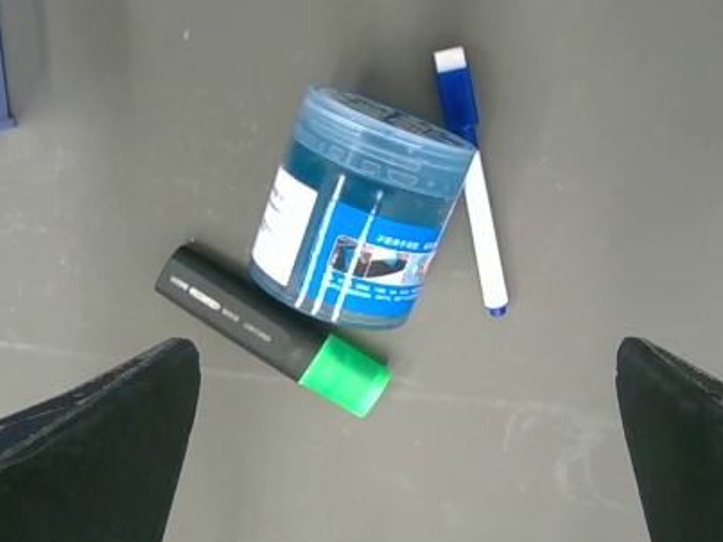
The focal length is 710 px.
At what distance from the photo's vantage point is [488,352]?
1.028 feet

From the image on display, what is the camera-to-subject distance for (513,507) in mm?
338

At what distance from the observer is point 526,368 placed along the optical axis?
314 mm

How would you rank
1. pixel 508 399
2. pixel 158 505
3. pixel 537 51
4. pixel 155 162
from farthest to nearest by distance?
pixel 508 399
pixel 155 162
pixel 537 51
pixel 158 505

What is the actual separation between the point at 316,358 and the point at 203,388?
0.206 ft

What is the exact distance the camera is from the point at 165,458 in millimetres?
134

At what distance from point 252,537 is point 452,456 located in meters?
0.109

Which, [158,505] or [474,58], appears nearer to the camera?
[158,505]

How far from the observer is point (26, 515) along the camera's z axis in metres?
0.088

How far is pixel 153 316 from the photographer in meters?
0.321

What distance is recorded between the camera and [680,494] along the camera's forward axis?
0.111m

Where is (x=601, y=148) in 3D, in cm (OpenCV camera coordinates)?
(9.9, -5.1, 28.1)

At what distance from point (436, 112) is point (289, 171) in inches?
2.91

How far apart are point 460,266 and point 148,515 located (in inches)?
7.81

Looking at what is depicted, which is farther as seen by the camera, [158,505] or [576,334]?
[576,334]

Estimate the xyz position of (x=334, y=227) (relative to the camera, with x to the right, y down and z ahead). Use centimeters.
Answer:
(-0.8, -1.5, 23.4)

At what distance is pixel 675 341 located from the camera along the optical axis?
0.998 ft

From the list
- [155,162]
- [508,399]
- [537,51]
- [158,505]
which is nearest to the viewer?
[158,505]

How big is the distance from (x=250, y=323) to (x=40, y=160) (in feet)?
0.363

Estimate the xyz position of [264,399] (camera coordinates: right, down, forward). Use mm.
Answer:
(-44, 59, 330)

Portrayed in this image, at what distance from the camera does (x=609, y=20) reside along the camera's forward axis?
0.870ft

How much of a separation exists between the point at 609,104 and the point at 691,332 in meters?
0.110
